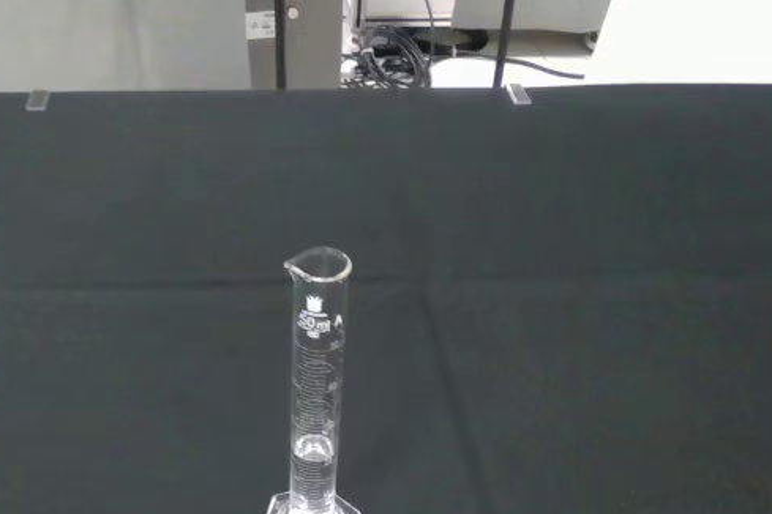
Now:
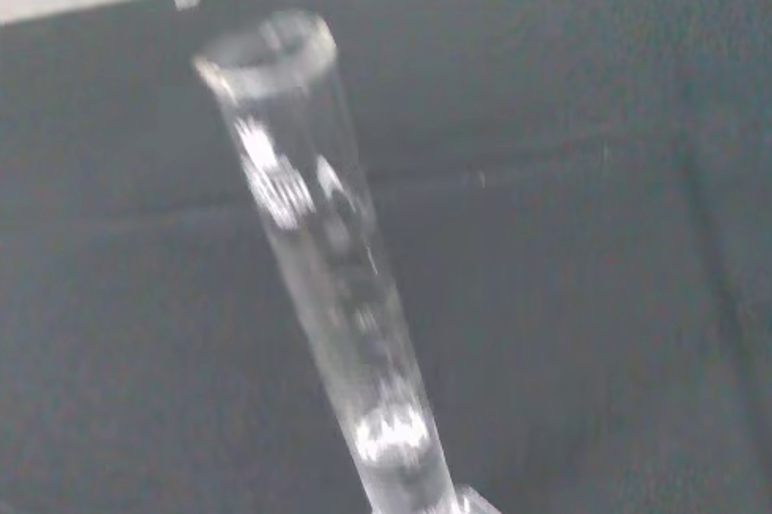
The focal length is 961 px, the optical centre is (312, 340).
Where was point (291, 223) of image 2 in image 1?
[316, 336]
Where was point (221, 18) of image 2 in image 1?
[74, 129]
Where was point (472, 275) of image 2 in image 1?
hidden
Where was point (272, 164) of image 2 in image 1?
[317, 312]
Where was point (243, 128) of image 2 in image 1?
[309, 295]
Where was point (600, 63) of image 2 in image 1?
[367, 224]
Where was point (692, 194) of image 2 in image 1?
[429, 320]
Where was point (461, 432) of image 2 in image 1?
hidden
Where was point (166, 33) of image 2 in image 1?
[27, 133]
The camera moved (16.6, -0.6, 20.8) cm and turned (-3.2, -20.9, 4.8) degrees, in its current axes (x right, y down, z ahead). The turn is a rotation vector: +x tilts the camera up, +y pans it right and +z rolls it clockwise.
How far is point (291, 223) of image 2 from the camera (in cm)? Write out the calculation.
In image 1: (316, 336)
Lens distortion: small
With the camera's turn undone = (316, 336) rotated by (3.2, 20.9, -4.8) degrees = (681, 264)
Shift in x = 681 - 291 = 390 px
Pixels from centre = 681 - 312 = 369 px
Depth = (focal length * move right - pixels from centre * move ahead) / shift = (961 * 16.6 - 369 * 20.8) / 390 = (15952.6 - 7675.2) / 390 = 8277.4 / 390 = 21.2 cm
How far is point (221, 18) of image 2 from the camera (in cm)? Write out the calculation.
In image 1: (74, 129)
Lens distortion: small
With the camera's turn undone = (74, 129) rotated by (3.2, 20.9, -4.8) degrees = (410, 84)
Shift in x = 410 - 221 = 189 px
Pixels from centre = 410 - 312 = 98 px
Depth = (focal length * move right - pixels from centre * move ahead) / shift = (961 * 16.6 - 98 * 20.8) / 189 = (15952.6 - 2038.4) / 189 = 13914.2 / 189 = 73.6 cm
